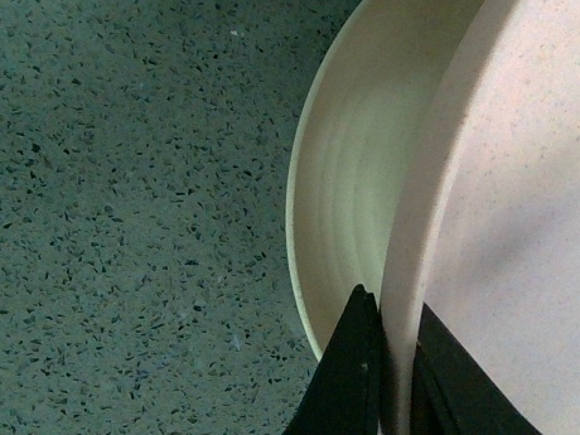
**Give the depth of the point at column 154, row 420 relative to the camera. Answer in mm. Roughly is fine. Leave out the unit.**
188

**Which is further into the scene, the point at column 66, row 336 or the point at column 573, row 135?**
point at column 66, row 336

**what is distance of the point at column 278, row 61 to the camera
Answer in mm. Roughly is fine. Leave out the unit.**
189

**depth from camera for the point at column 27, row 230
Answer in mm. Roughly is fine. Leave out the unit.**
176

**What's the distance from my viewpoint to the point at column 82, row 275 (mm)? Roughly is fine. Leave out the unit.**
180

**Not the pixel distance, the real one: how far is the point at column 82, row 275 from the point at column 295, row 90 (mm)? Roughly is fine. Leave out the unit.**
101

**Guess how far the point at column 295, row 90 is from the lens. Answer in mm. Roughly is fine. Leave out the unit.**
191

